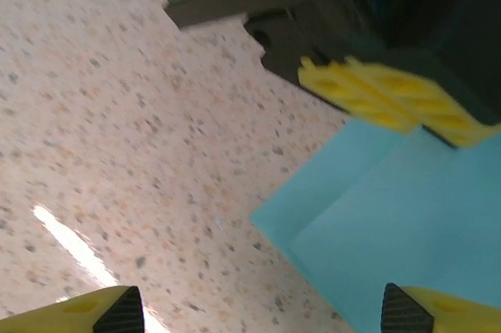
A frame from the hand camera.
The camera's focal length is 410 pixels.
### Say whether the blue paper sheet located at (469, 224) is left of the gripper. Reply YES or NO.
NO

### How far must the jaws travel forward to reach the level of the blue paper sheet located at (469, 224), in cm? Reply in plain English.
The remaining forward travel before the fingers are even with the blue paper sheet located at (469, 224) is 6.7 centimetres.

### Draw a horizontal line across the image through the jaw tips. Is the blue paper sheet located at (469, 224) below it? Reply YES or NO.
NO.

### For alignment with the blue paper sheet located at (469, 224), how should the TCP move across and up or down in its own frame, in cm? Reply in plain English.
To center the blue paper sheet located at (469, 224) on the tool axis, the gripper moves 8.4 centimetres to the right and 2.6 centimetres down.

